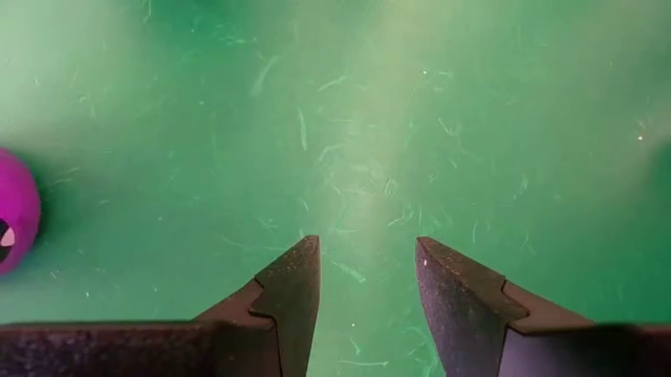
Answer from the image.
Check whether the purple cup sits less than 100 mm away from the jaw tips. Reply YES or NO. -> NO
